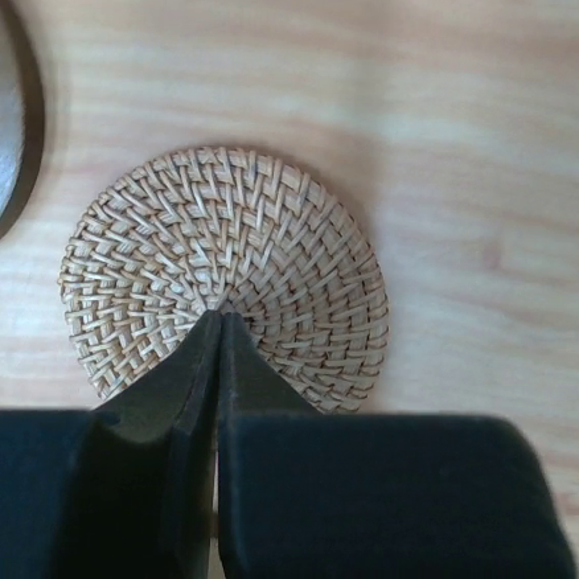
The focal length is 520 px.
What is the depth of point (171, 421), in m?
0.074
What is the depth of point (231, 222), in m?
0.147
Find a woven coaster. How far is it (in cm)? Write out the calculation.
Location: (220, 228)
Opposite edges: (63, 267), (384, 285)
Span in the image = sqrt((384 - 63)**2 + (285 - 267)**2) = 322 px
Physical span ~ 9.6 cm
Distance from the camera = focal length * physical span / span in the image = 520 * 9.6 / 322 = 15.5 cm
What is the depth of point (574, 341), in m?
0.143
